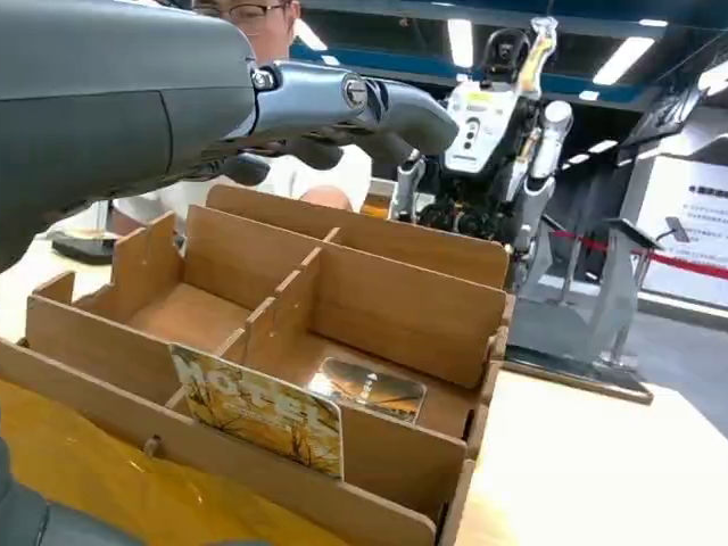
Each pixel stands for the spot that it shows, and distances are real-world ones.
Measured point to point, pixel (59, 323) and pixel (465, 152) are 80.1 inches apart.
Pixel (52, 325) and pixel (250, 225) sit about 4.7 inches from each other.
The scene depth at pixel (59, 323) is 7.6 inches.
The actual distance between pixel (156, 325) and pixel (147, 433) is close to 4.7 inches.
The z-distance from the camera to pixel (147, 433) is 6.0 inches.
